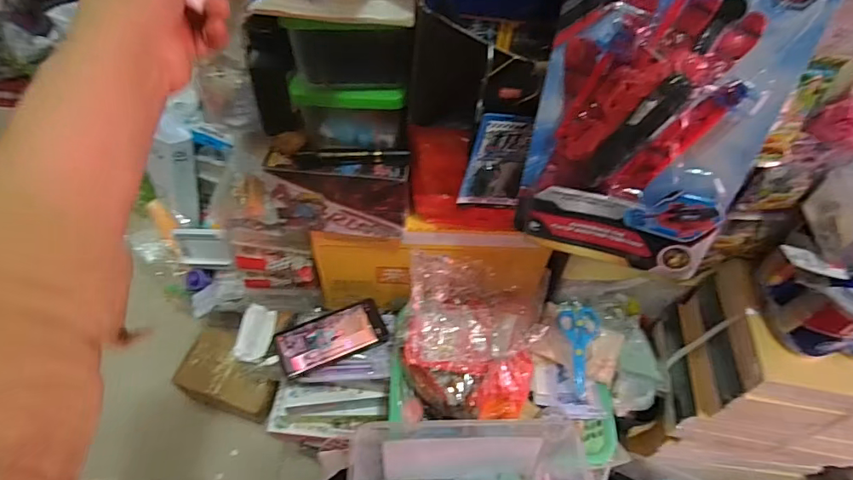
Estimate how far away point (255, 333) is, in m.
0.753
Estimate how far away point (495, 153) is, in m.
0.493
